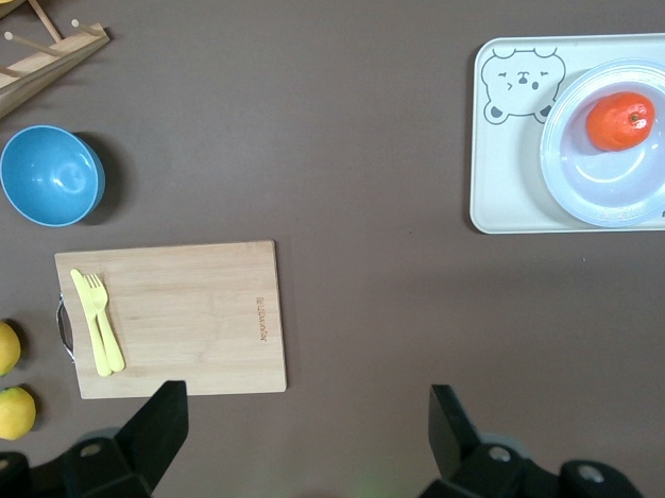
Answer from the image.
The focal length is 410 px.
i need the depth for the plate at 586,194
Give it in centimeters. Number only. Answer: 58.9
How far into the scene is the orange at 620,120, counting from the camera (centimeters)? Number only. Answer: 51.7
Find the real distance, not the image one, between the orange at 620,120 and the plate at 586,194. Give it in centimeters. Number only. Answer: 11.1
depth from camera for the spot at pixel 233,484
Give it in centimeters. Number only. Answer: 68.9
How far is the spot at pixel 637,28 from me, looking through this camera (centimeters)? Number only. Answer: 55.3
Judging from the image, how far is the spot at pixel 390,96 from the spot at pixel 637,28 (centimeters)? Number only. Answer: 34.3
